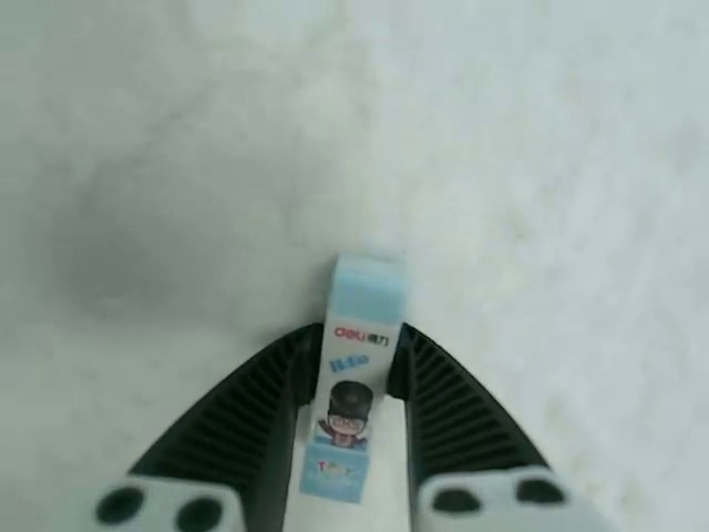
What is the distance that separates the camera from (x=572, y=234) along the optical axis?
0.457 feet

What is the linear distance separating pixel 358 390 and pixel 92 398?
8.6 cm

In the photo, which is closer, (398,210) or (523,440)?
(523,440)

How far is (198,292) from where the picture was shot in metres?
0.141

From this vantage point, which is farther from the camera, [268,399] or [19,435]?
[19,435]

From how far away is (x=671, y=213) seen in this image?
0.137 meters

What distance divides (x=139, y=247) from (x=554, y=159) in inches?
4.46

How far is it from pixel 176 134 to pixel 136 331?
2.34 inches

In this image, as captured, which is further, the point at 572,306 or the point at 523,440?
the point at 572,306

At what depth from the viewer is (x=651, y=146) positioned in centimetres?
13.1

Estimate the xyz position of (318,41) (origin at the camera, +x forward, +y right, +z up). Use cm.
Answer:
(12.0, -1.1, 5.4)

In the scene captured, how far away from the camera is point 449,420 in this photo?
9.6 cm

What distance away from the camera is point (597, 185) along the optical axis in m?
0.133

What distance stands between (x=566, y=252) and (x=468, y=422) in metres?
0.070

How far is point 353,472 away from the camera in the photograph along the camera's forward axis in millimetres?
138

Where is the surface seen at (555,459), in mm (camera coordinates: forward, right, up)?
(171, 65, -66)

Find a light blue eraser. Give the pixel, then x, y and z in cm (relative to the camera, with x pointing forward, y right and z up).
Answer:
(352, 377), at (12.8, -0.3, -2.9)

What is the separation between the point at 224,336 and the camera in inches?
5.80
